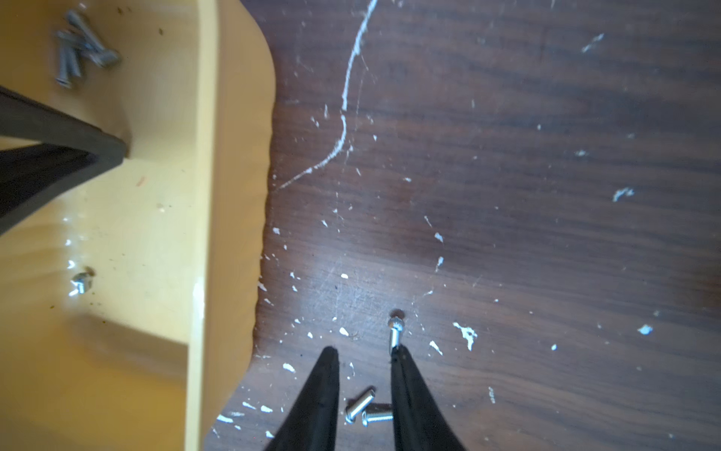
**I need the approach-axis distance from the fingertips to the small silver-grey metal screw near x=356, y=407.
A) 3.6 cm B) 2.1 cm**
A

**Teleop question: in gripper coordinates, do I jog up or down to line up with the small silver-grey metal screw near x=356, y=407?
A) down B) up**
A

